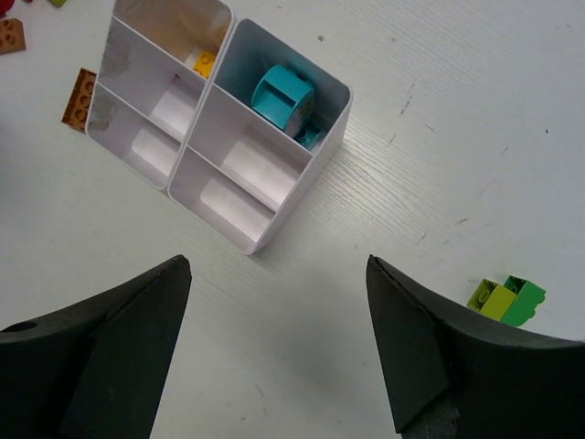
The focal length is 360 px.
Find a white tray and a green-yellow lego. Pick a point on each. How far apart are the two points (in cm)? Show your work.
White tray: pixel (199, 136), depth ≈ 29.9 cm
Green-yellow lego: pixel (492, 299), depth ≈ 32.1 cm
Difference across the image ≈ 29.4 cm
Depth difference = 32.1 - 29.9 = 2.2 cm
Distance = √(difference across the image² + depth difference²) = √(29.4² + 2.2²) = 29.5 cm
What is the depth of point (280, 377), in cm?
37.6
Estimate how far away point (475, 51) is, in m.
0.35
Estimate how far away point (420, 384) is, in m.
0.09
